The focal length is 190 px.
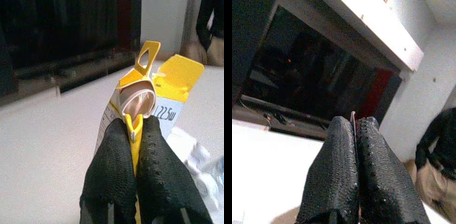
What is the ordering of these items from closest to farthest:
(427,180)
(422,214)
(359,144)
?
(422,214) < (359,144) < (427,180)

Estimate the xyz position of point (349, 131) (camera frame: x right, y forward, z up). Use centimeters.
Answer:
(0.2, 8.0, -0.8)

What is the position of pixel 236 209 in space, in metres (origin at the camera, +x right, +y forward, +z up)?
(-0.163, 0.284, -0.148)

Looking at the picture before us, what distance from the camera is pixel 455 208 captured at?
1.055 meters

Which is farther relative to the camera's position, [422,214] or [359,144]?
[359,144]

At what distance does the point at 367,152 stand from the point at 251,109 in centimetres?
132.2

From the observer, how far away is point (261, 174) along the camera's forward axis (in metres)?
0.456

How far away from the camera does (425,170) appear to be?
3.807 ft

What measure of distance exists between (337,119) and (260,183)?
0.410 metres

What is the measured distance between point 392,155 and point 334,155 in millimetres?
22

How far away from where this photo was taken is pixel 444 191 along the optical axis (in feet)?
3.545

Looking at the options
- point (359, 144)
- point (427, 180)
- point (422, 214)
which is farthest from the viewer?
point (427, 180)

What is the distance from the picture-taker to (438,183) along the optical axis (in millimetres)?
1100

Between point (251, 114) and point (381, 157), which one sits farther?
point (251, 114)

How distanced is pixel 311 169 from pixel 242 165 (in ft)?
1.547

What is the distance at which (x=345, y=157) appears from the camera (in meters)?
0.064

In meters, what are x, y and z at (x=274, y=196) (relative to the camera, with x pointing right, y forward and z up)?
(-0.148, 0.401, -0.180)

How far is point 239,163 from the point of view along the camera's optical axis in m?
0.459

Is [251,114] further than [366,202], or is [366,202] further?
[251,114]

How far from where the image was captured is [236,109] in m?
1.140

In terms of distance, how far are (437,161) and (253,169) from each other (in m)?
1.071

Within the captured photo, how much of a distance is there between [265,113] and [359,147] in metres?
1.334

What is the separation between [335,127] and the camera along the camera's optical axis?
8.3cm
